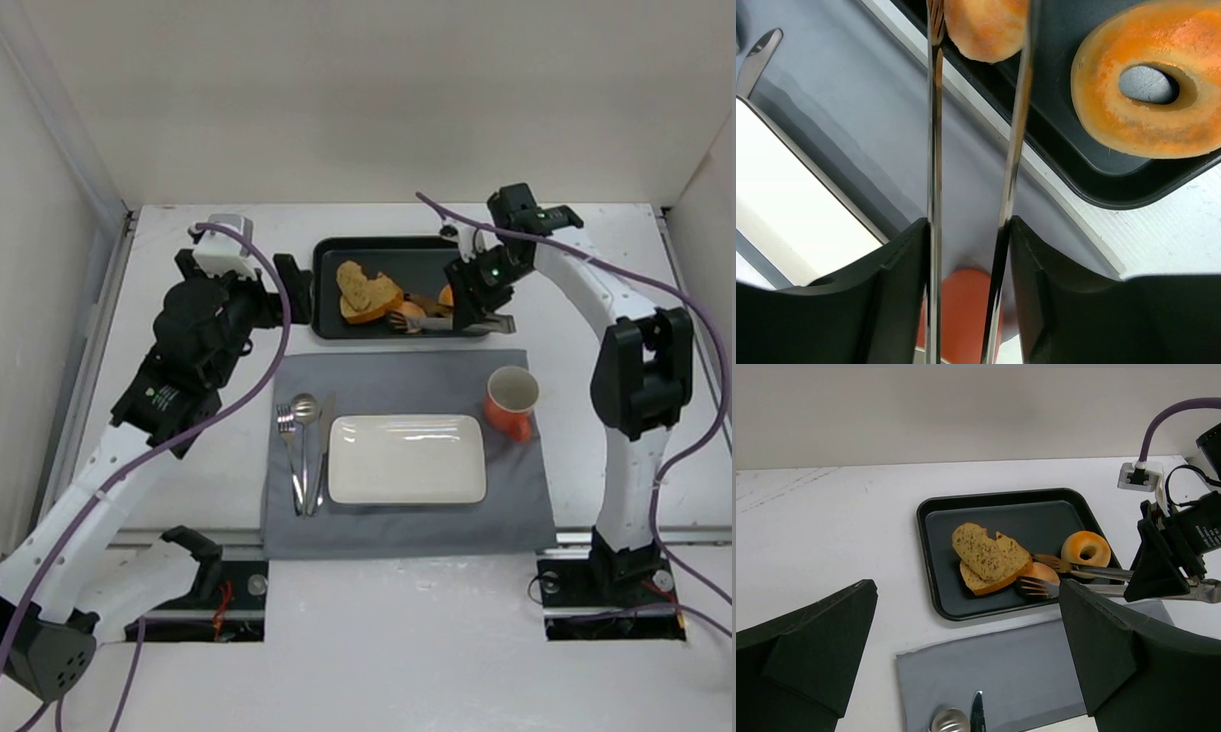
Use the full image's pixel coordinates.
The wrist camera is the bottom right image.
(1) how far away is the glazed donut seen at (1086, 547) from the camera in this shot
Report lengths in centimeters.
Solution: 55.2 centimeters.
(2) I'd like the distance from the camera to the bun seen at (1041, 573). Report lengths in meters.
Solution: 0.503 meters.
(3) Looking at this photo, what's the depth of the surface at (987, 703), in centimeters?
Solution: 41.5 centimeters.
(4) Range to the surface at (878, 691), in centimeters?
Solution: 40.5 centimeters.
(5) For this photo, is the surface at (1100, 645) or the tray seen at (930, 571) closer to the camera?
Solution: The surface at (1100, 645).
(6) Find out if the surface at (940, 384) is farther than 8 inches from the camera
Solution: Yes.
